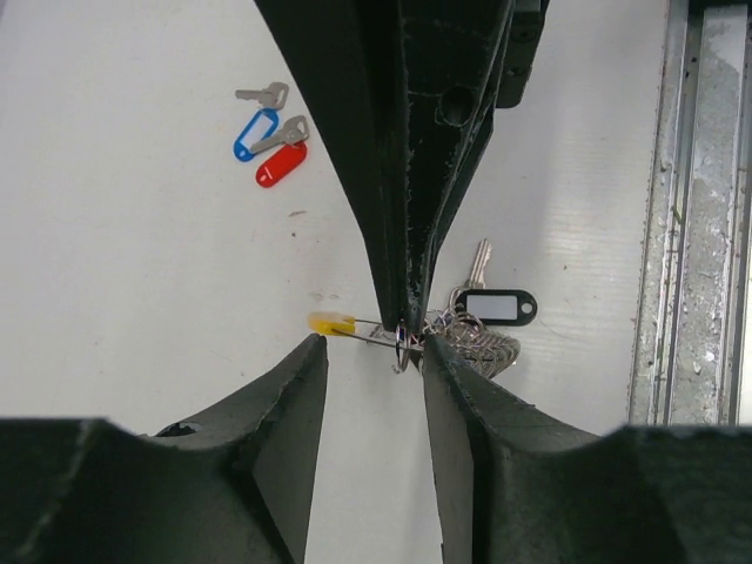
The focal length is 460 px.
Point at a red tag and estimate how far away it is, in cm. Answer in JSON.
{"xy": [281, 165], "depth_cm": 36.0}
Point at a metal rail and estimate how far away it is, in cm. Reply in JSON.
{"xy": [700, 212], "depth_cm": 25.8}
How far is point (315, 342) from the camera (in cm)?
13.5
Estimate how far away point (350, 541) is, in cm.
29.0
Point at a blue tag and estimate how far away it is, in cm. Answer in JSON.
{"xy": [253, 134], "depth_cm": 37.5}
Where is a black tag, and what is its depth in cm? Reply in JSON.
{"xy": [495, 308], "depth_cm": 28.4}
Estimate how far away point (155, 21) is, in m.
0.448
